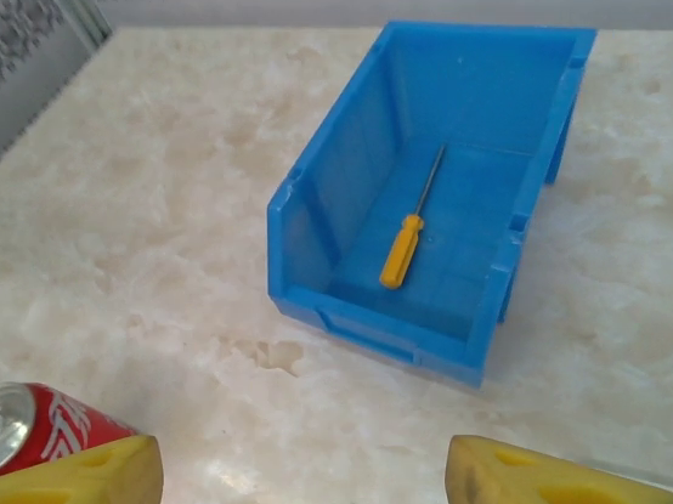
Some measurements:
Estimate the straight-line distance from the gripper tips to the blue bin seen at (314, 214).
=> The blue bin seen at (314, 214) is 27 cm away.
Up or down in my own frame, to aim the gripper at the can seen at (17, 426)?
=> In the end effector's frame, the vertical direction toward the can seen at (17, 426) is down.
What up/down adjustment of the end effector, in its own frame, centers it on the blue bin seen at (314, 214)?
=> For the arm to point straight at the blue bin seen at (314, 214), its up/down shift in the gripper frame is 4 cm down.
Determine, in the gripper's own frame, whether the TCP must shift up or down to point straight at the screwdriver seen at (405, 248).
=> In the tool frame, the vertical direction toward the screwdriver seen at (405, 248) is down.
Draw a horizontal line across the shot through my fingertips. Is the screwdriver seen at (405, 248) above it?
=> Yes.
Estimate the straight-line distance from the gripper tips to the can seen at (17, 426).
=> The can seen at (17, 426) is 24 cm away.
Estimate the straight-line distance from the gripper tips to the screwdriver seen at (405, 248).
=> The screwdriver seen at (405, 248) is 30 cm away.
